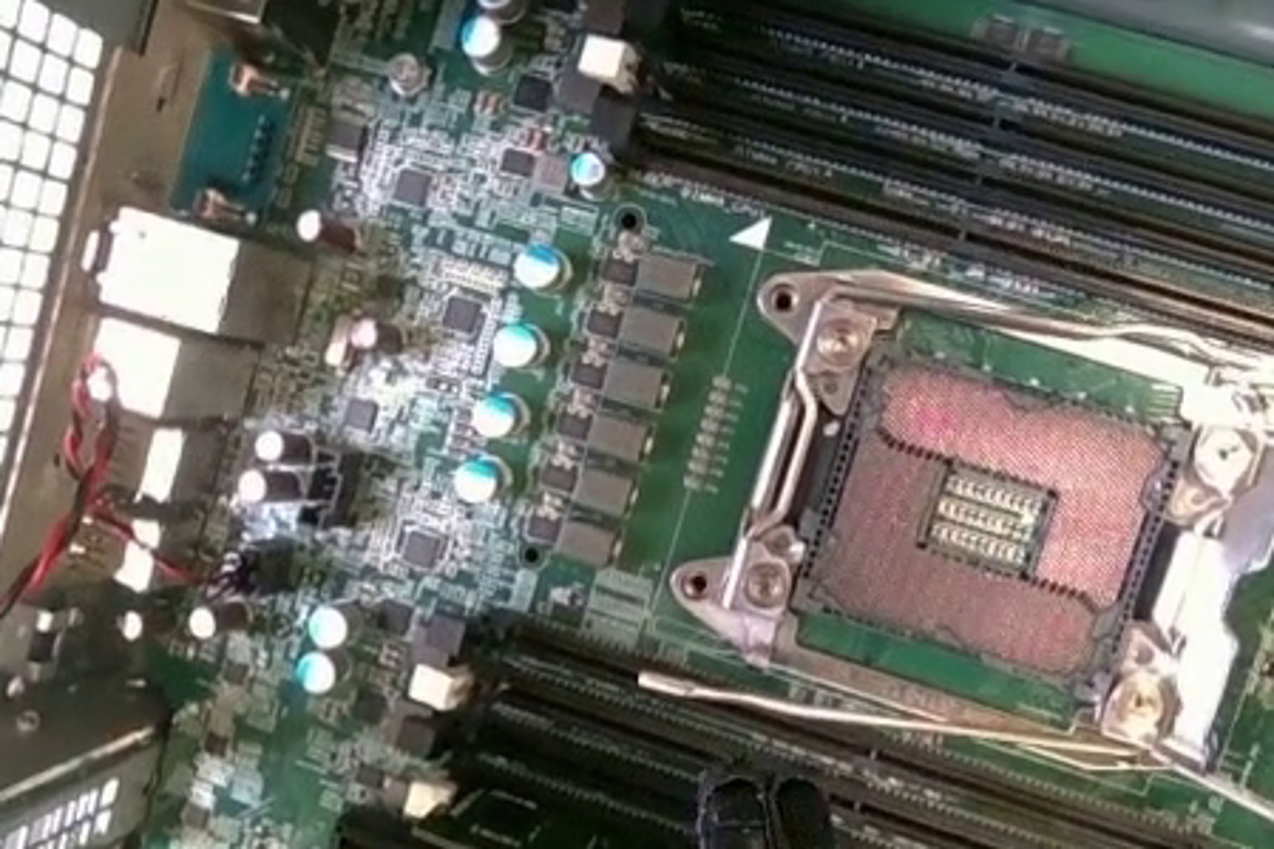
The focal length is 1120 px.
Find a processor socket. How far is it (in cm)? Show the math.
Position in the image: (971, 540)
Edge pixels: (767, 450), (1231, 592)
Size in pixels = sqrt((1231 - 767)^2 + (592 - 450)^2) = 485 px
Physical size ≈ 8.4 cm
Distance from the camera = focal length * physical size / size in pixels = 1120 * 8.4 / 485 = 19.4 cm
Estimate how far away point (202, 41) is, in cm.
20.4
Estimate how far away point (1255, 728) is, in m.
0.200
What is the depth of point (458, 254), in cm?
21.6
